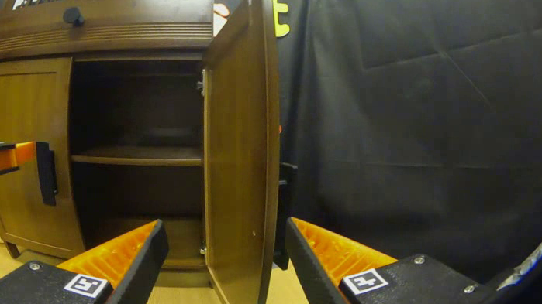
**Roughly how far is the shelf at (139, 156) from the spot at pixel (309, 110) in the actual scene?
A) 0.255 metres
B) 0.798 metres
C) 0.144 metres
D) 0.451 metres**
B

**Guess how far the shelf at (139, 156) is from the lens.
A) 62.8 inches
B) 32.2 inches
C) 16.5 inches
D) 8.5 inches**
C

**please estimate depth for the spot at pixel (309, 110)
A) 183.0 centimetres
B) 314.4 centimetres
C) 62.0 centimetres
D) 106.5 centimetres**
D

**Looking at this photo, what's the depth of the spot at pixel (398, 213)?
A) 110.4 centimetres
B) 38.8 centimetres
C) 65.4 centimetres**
C

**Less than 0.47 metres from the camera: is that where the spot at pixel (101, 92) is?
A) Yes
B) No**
B

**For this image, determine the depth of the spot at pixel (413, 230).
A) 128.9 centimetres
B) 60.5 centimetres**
B

